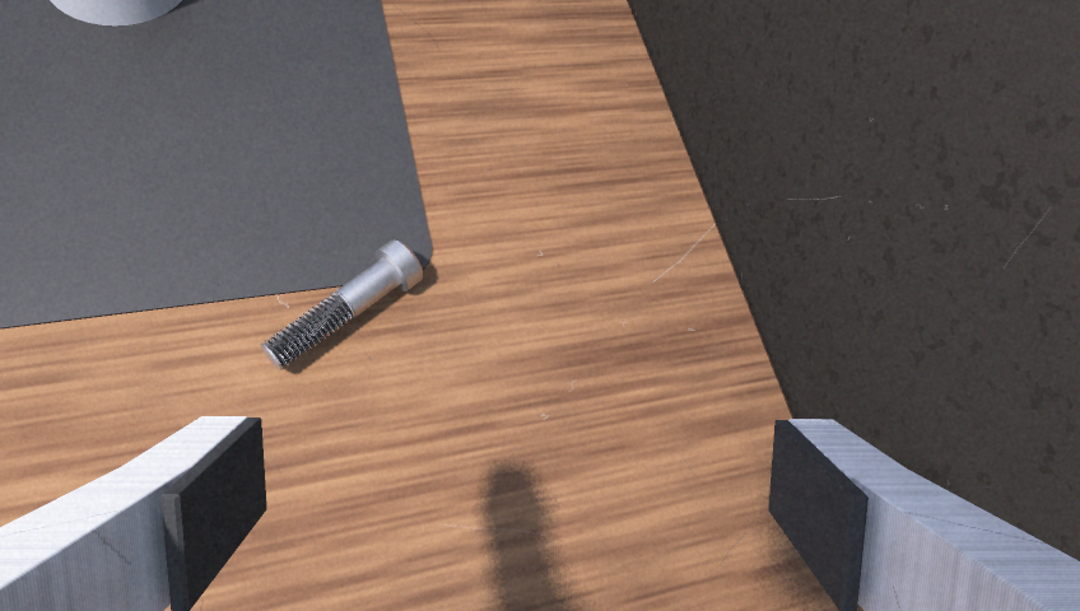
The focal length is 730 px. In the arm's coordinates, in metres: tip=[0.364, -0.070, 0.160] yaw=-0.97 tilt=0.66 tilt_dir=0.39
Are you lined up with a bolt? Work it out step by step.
Bolt: pixel (345, 303)
Where the gripper would land if lowered straight down: (454, 566)
Error right in the picture ~ -0.044 m
Error up in the picture ~ 0.085 m
Picture right, in the arm's axes = (cos(yaw), sin(yaw)) = (cos(-0.97), sin(-0.97)) = (0.565, -0.825)
Picture up, in the arm's axes = (-sin(yaw), cos(yaw)) = (0.825, 0.565)
Move = error right * picture right + error up * picture up = -0.044 * (0.565, -0.825) + 0.085 * (0.825, 0.565) = (0.045, 0.084) m
Goal = tip + move = (0.364, -0.070) + (0.045, 0.084) = (0.409, 0.014) m
Distance to move = sqrt(0.045**2 + 0.084**2) = 0.095 m
Lined up (within 0.02 m)? 0.095 >= 0.02, so no
